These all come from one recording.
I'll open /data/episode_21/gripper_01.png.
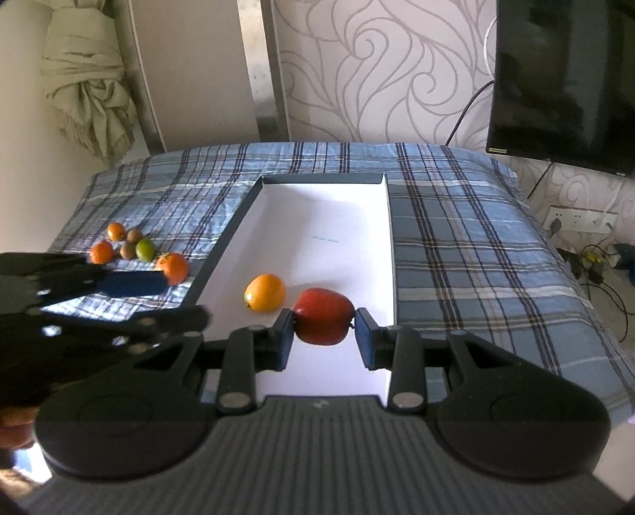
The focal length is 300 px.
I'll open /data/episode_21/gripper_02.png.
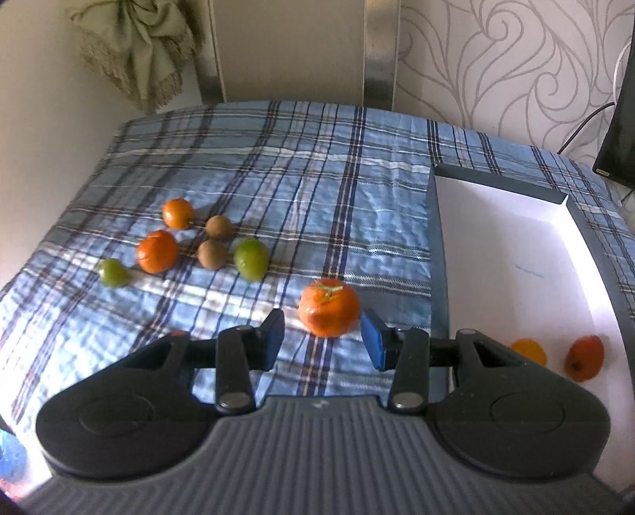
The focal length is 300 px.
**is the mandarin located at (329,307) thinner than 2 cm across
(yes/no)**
no

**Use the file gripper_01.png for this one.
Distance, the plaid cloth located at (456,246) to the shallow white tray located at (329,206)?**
I'd say 17.1 cm.

